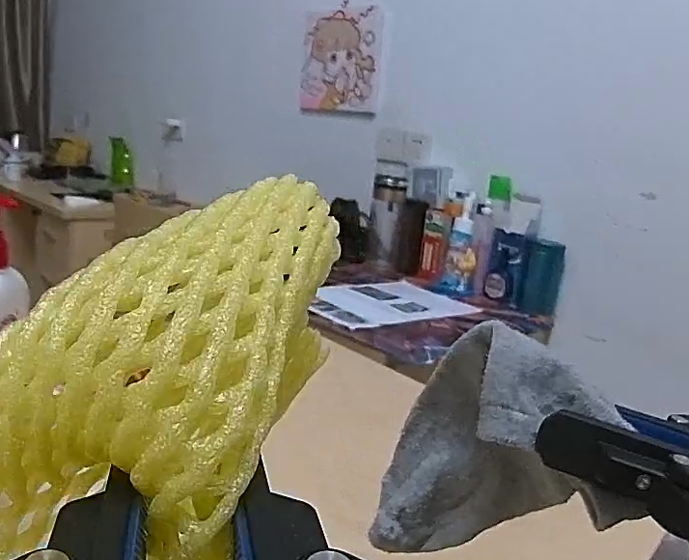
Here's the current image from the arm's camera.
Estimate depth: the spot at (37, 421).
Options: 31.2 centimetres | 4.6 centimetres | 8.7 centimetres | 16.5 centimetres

8.7 centimetres

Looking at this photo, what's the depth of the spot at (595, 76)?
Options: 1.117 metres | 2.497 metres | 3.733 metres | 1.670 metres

1.117 metres

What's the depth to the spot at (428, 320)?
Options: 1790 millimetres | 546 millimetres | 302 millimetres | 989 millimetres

989 millimetres

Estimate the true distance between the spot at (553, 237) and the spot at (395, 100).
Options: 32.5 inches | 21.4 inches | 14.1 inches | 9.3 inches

21.4 inches

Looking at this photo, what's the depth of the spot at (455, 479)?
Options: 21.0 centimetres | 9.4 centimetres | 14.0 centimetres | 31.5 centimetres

21.0 centimetres

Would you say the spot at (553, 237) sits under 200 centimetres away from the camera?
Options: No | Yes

Yes

